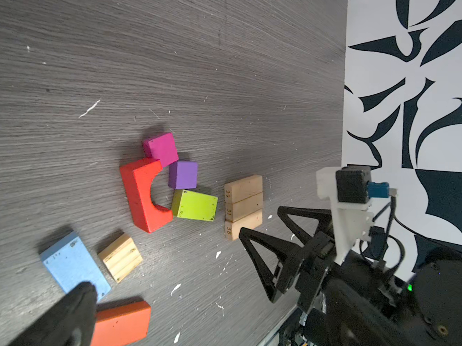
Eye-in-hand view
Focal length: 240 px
Should I tell a person facing the camera to turn to their left from the blue block located at (x=70, y=264) to find the purple cube located at (x=181, y=169)?
Answer:
Yes.
If the arm must approach the purple cube located at (x=181, y=169) from the side without crossing over the blue block located at (x=70, y=264) in the image, should it come from the left or right?
Answer:
Right.
If the photo is trimmed a little at a time from the top, which of the blue block located at (x=70, y=264) or the purple cube located at (x=181, y=169) gets cut off first?
Answer:
The purple cube.
Starting a slow downward pan at the top of the picture, which would a viewer see before the other: the magenta cube located at (x=160, y=145) or the blue block located at (x=70, y=264)?
Answer:
The magenta cube.
If the two vertical halves of the frame changed places, would the magenta cube located at (x=160, y=145) be found to the left of the centre line?
Answer:
No.
Turning the picture 90 degrees clockwise into portrait, which half would hold the tan cube located at (x=120, y=257), the bottom or top?
Answer:
Top.
